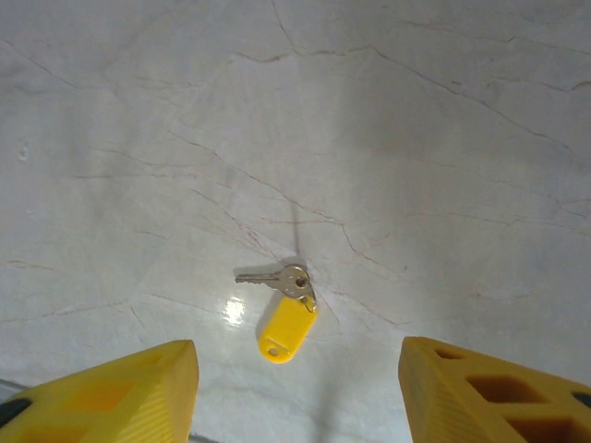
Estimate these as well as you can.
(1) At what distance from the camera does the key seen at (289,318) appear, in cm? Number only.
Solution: 20.3
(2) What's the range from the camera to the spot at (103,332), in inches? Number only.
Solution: 9.1
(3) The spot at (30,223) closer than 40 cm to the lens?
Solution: Yes.
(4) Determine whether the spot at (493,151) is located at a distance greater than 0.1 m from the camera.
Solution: Yes.
